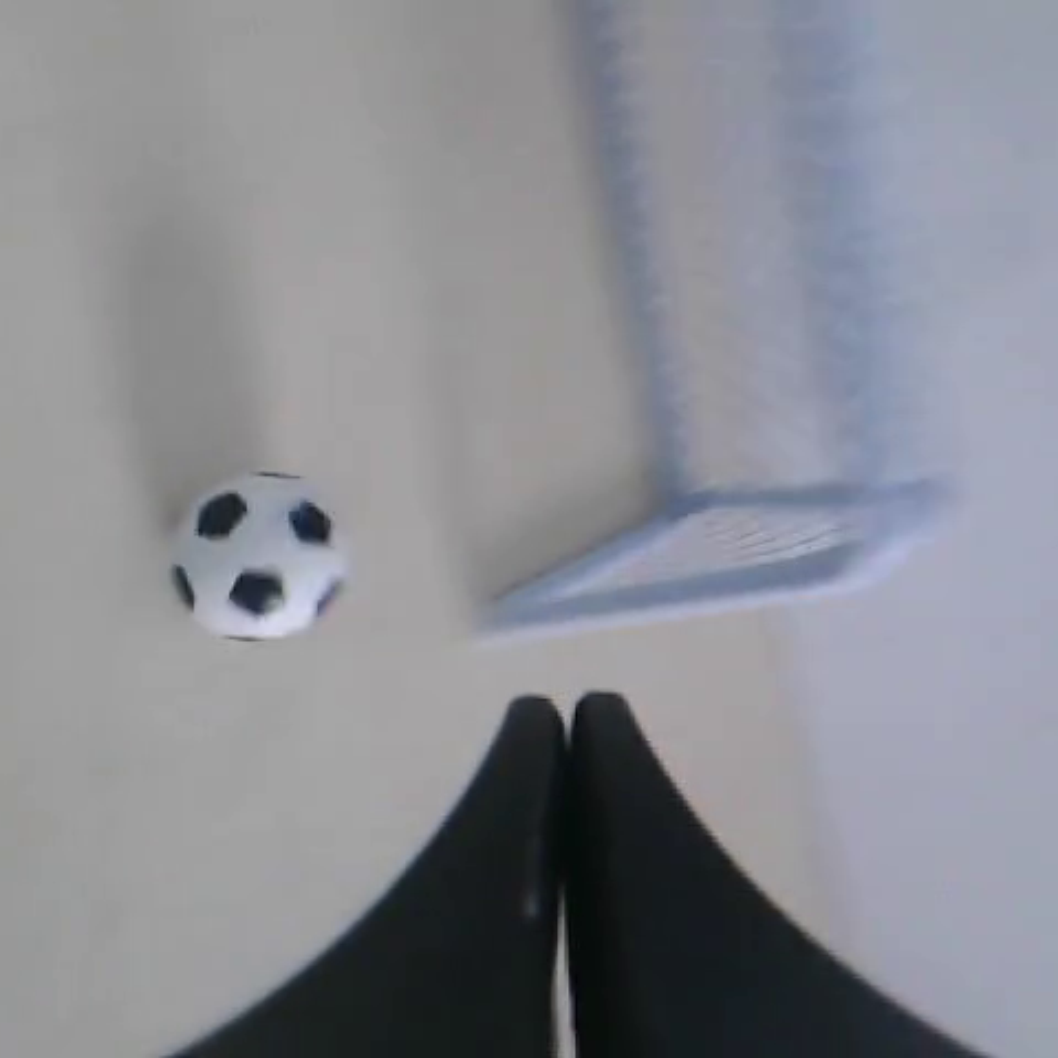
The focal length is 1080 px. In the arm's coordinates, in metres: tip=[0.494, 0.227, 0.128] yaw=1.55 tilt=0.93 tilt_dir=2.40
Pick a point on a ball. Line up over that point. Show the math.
Ball: at (256, 558)
Going straight down, the gripper lands at: (96, 782)
Offset right in the image ~ 0.025 m
Offset up in the image ~ 0.049 m
Image right, in the arm's axes = (cos(yaw), sin(yaw)) = (cos(1.55), sin(1.55)) = (0.021, 1.000)
Image up, in the arm's axes = (-sin(yaw), cos(yaw)) = (-1.000, 0.021)
Move = offset right * image right + offset up * image up = 0.025 * (0.021, 1.000) + 0.049 * (-1.000, 0.021) = (-0.048, 0.026) m
New position = tip + move = (0.494, 0.227) + (-0.048, 0.026) = (0.446, 0.253) m
Length of the move = sqrt((-0.048)**2 + 0.026**2) = 0.055 m
Lined up to begin with (within 0.02 m)? 0.055 >= 0.02, so no
